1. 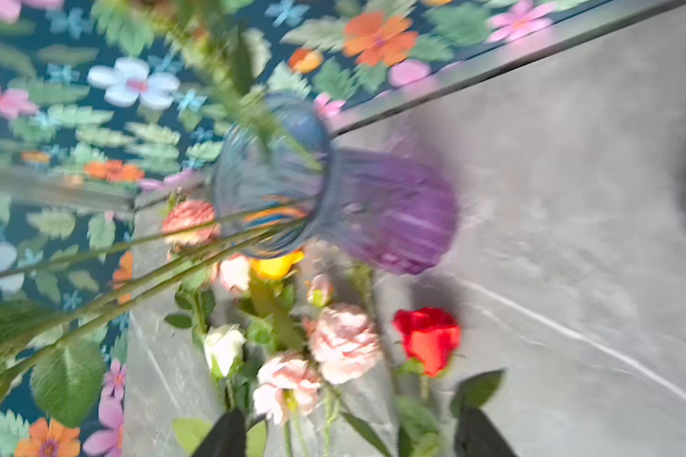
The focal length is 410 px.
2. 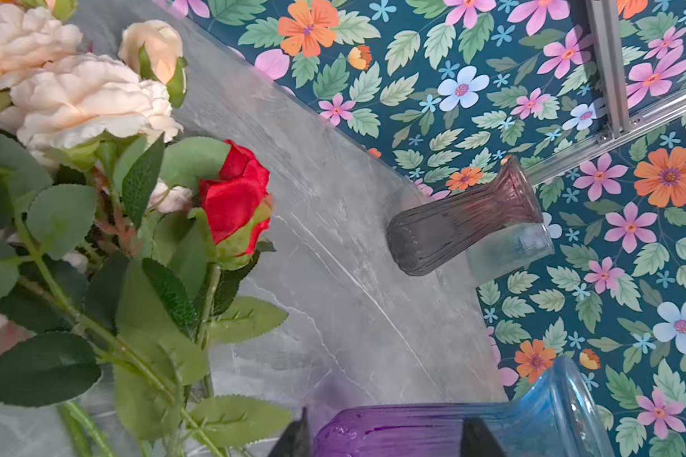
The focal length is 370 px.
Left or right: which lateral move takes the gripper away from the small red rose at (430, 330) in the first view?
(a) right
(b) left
(b)
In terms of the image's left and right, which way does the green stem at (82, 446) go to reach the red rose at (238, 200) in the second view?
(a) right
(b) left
(a)
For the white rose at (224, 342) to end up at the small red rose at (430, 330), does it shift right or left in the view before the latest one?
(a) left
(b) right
(b)
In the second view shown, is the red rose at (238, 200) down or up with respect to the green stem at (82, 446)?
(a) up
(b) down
(a)
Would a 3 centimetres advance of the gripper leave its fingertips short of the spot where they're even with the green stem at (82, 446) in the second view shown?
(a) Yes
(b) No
(a)
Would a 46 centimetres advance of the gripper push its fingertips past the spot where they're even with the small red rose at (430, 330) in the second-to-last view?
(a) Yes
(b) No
(a)
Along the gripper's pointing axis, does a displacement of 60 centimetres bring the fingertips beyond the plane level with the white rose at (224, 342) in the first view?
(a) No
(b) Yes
(b)
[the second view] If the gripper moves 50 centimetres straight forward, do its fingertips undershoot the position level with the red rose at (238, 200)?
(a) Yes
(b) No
(b)
